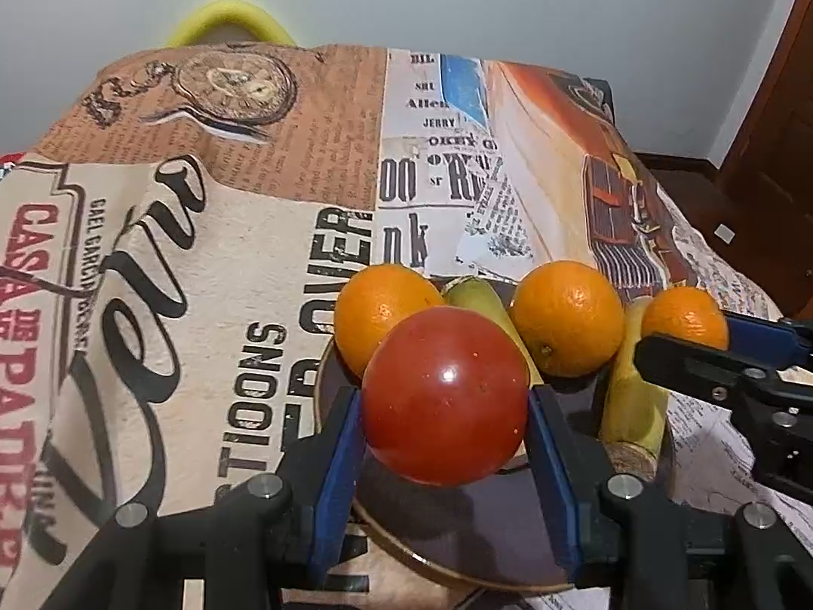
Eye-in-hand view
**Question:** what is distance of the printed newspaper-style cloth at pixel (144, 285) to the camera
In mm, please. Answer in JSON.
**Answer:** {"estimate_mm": 225}

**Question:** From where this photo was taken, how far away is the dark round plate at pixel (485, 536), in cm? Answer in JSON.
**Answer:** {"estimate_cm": 18.2}

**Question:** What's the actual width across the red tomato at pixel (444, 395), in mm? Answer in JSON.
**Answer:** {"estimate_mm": 41}

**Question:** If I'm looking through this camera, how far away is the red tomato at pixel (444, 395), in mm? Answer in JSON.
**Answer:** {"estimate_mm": 103}

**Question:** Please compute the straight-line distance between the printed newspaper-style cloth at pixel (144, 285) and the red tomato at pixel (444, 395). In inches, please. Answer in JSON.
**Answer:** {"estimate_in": 8.4}

